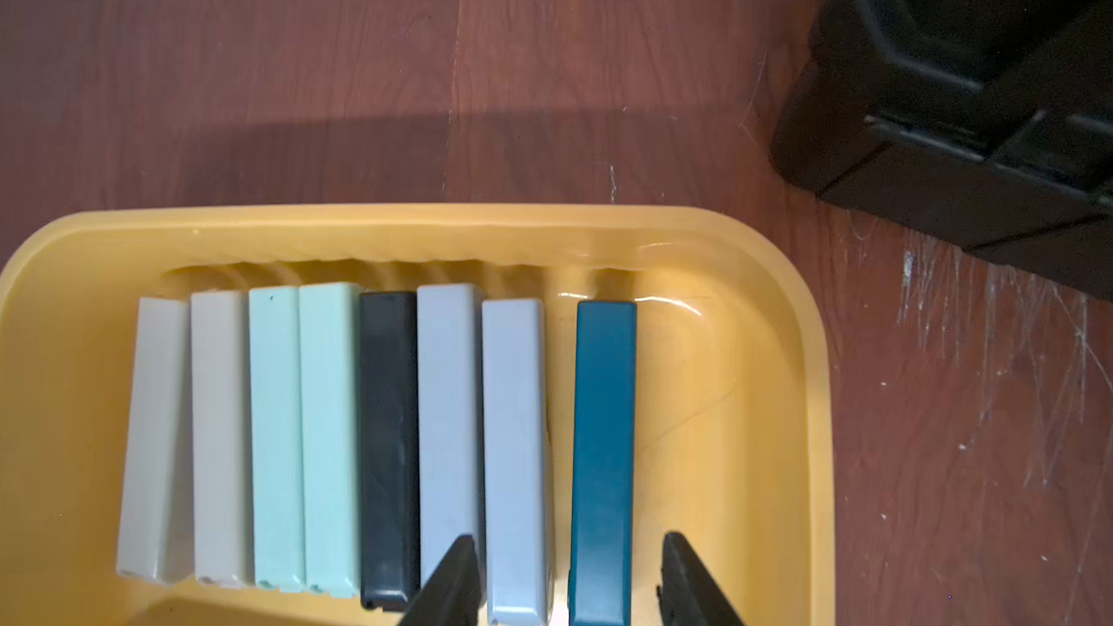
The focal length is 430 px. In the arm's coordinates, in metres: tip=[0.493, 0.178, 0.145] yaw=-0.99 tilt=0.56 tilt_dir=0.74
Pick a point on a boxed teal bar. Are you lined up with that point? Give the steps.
Boxed teal bar: at (604, 464)
Where the gripper would land: (600, 461)
Offset right in the image ≈ 0.003 m
Offset up in the image ≈ -0.002 m
Image right, in the arm's axes = (cos(yaw), sin(yaw)) = (cos(-0.99), sin(-0.99)) = (0.549, -0.836)
Image up, in the arm's axes = (-sin(yaw), cos(yaw)) = (0.836, 0.549)
Move = offset right × image right + offset up × image up = 0.003 × (0.549, -0.836) + (-0.002) × (0.836, 0.549) = (0.000, -0.004) m
Target = tip + move = (0.493, 0.178) + (0.000, -0.004) = (0.493, 0.174) m
Distance to move = √(0.000² + (-0.004)²) = 0.004 m
Lined up (within 0.02 m)? 0.004 < 0.02, so yes
